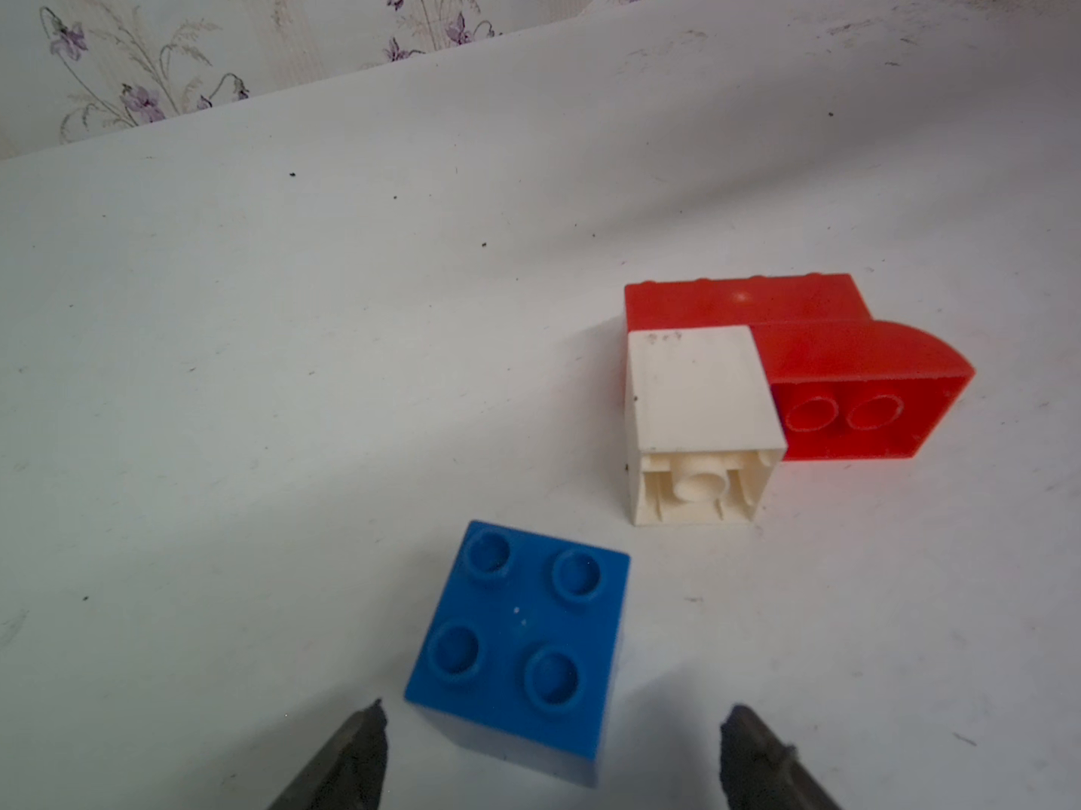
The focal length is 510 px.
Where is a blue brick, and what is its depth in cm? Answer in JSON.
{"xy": [513, 664], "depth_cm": 8.9}
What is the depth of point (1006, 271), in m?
0.19
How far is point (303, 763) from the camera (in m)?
0.11
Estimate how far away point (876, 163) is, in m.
0.24
